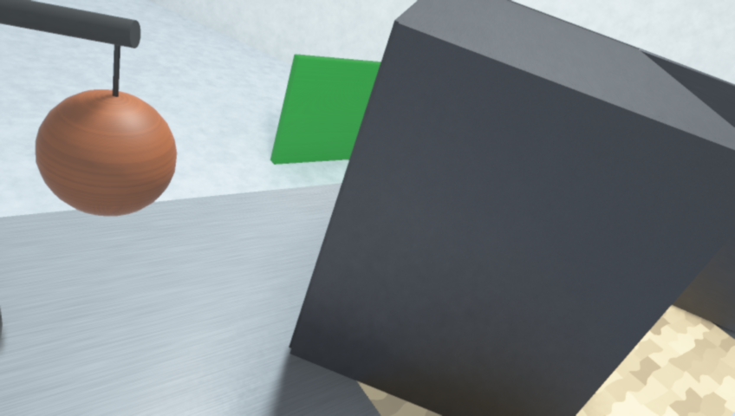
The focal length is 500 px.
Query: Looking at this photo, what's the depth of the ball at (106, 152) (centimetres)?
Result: 23.6 cm
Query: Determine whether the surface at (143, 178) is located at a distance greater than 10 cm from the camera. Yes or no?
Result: yes
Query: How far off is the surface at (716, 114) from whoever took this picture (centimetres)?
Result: 37.5 cm
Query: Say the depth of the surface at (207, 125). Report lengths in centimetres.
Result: 234.7 cm
